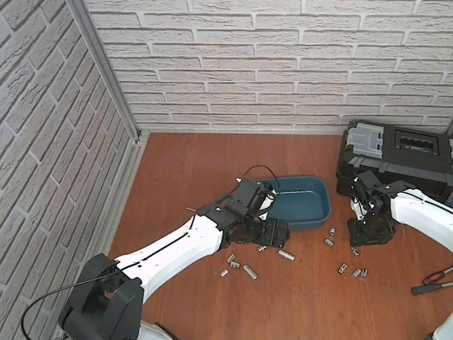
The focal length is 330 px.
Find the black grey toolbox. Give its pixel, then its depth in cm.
(444, 164), 91.2 cm
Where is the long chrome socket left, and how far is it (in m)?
(248, 270), 0.897 m
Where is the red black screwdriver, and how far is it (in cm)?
(433, 282), 87.6 cm
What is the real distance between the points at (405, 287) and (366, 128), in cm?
46.1
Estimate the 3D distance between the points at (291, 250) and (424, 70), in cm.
71.4
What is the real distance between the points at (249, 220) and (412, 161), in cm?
50.9
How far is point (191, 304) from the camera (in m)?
0.846
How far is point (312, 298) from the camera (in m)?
0.861
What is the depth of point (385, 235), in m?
0.824
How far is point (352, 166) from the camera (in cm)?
92.4
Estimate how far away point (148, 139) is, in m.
1.217
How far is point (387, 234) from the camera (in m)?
0.826
